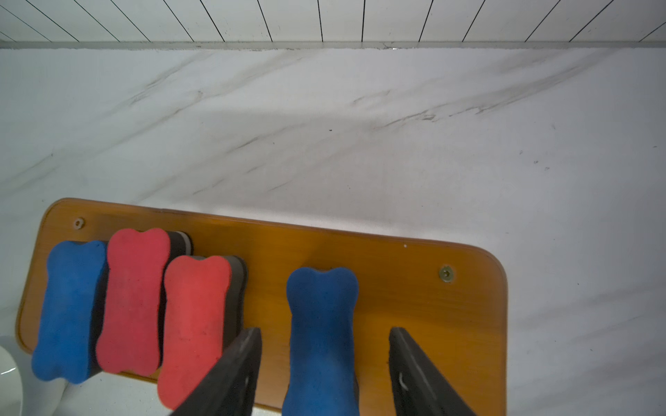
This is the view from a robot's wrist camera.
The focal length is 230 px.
The displacement from the fingertips to the red eraser at (197, 280) in the end-effector frame is 2.7 in left, 0.0 in up and 1.2 in forward.
The side offset from the fingertips to the blue eraser at (73, 308) works out to 5.5 in left.
The remaining forward travel before the fingers are even with the blue eraser at (73, 308) is 1.1 in.
